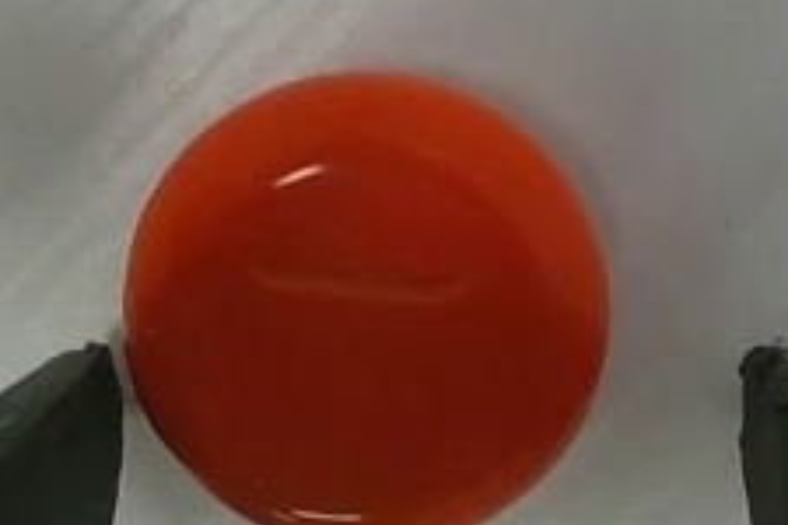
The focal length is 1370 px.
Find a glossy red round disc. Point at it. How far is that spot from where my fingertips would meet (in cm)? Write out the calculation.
Where the fingertips would meet: at (427, 376), depth: about 14.9 cm
Glossy red round disc: at (365, 306), depth: about 13.3 cm
Forward = object depth - fingertip depth = 13.3 - 14.9 = -1.6 cm
Right of the fingertips: about -0.6 cm
Down from the fingertips: about -0.9 cm
Straight-line distance = sqrt(forward^2 + right^2 + down^2) = sqrt((-1.6)^2 + (-0.6)^2 + (-0.9)^2) = 1.9 cm
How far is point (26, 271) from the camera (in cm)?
15.0
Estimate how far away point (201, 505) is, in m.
0.15
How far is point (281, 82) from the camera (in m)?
0.15
